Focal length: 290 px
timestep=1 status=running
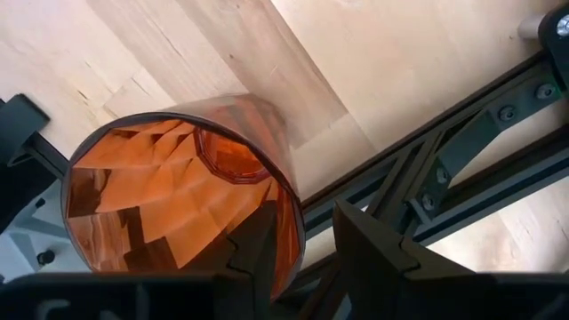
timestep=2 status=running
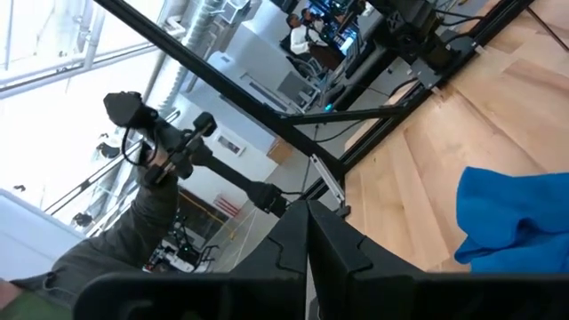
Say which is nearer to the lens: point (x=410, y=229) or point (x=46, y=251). Point (x=410, y=229).
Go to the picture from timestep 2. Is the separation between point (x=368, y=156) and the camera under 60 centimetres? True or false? False.
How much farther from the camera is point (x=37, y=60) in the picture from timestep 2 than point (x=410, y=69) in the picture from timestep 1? 216 centimetres.
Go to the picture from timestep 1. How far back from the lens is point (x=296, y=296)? Around 23 centimetres.
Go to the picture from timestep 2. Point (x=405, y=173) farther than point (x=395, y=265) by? Around 50 centimetres.
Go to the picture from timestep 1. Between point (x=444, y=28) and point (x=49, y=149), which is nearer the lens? Point (x=444, y=28).
